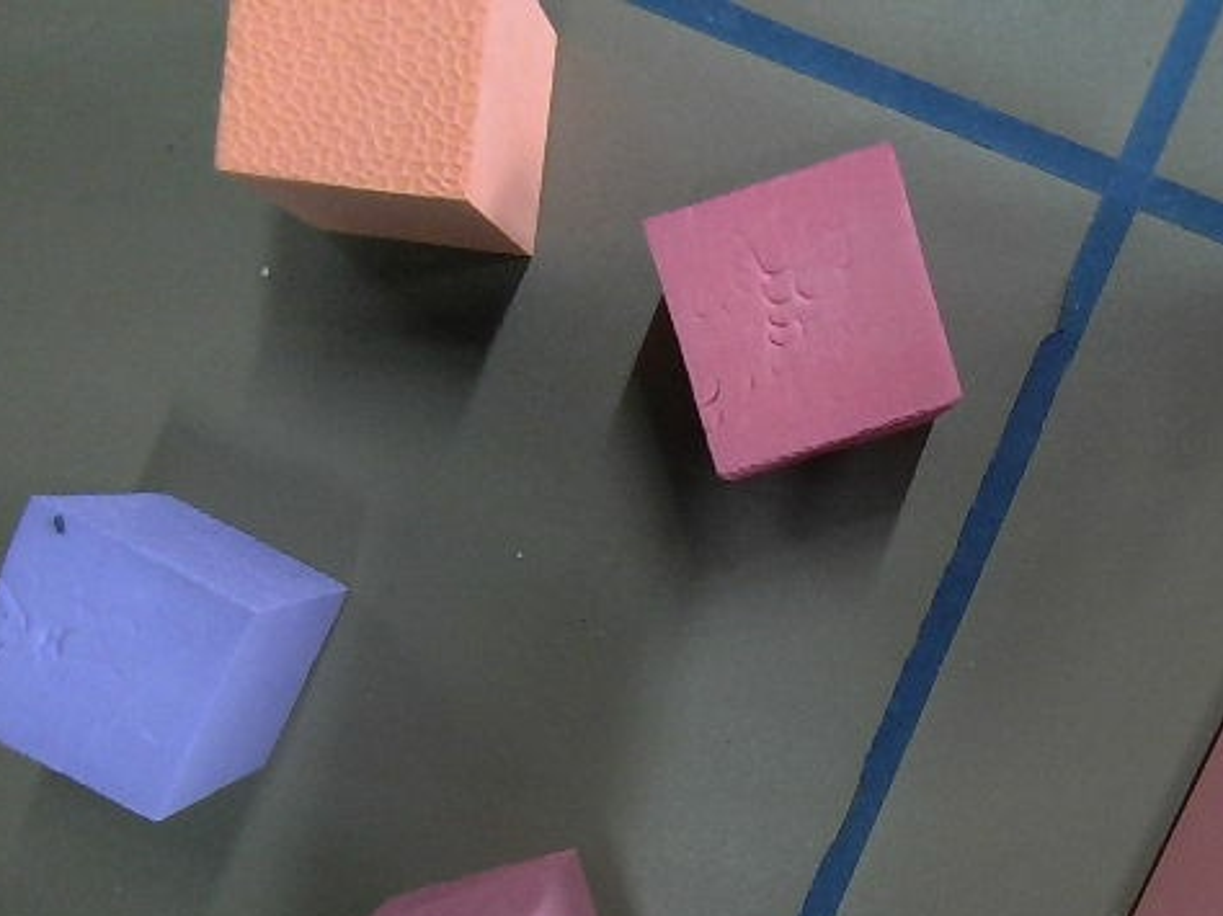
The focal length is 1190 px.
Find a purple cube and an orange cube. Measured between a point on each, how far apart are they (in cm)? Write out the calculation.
Purple cube: pixel (143, 651), depth ≈ 28.6 cm
Orange cube: pixel (385, 117), depth ≈ 27.0 cm
Offset across the image ≈ 13.7 cm
Depth offset = 28.6 − 27.0 = 1.6 cm
Distance = √(offset across the image² + depth offset²) = √(13.7² + 1.6²) = 13.8 cm
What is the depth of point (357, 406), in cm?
33.6
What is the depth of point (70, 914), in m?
0.35
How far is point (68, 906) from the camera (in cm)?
35.4
